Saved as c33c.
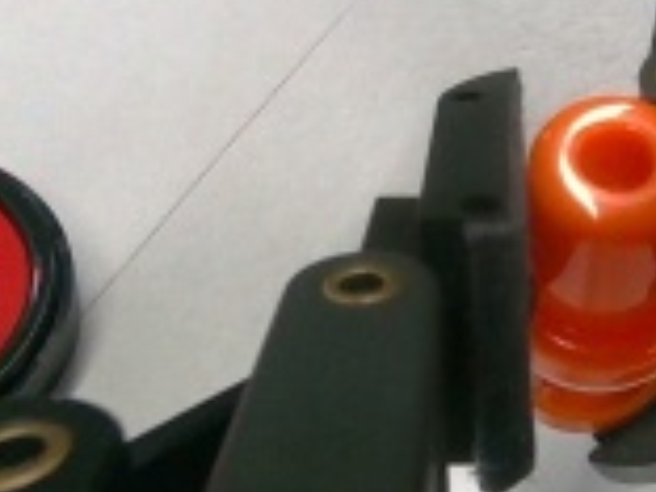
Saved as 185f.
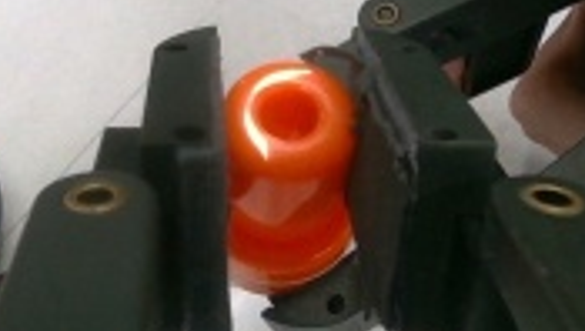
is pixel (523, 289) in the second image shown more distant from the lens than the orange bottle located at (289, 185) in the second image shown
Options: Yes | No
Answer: No
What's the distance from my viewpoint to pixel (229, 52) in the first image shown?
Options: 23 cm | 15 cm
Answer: 23 cm
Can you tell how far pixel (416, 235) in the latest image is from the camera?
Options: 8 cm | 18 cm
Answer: 8 cm
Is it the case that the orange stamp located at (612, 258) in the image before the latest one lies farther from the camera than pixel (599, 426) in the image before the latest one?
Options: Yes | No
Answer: No
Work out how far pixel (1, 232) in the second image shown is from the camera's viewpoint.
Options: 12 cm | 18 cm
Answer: 18 cm
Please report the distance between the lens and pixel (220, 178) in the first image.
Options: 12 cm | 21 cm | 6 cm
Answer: 21 cm
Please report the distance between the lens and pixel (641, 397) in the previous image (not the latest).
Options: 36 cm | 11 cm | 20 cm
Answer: 11 cm
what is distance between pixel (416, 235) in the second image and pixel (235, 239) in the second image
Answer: 3 cm
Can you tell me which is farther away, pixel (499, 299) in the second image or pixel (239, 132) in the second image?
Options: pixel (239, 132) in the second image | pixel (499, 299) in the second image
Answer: pixel (239, 132) in the second image
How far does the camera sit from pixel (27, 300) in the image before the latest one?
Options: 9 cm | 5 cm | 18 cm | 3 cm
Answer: 18 cm
